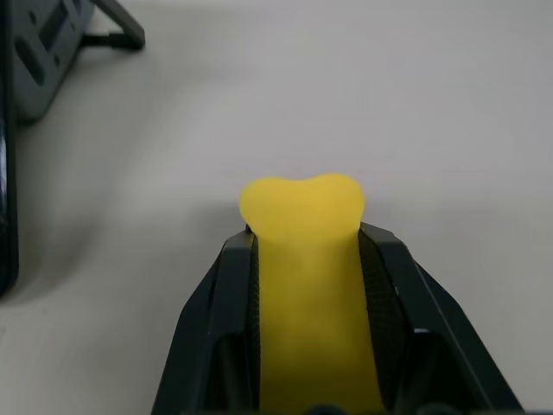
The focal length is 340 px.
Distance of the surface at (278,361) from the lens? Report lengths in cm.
7.9 cm
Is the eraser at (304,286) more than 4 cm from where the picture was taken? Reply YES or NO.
YES
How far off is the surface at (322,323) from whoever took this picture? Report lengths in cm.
8.5 cm
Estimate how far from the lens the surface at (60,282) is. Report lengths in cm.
9.9 cm
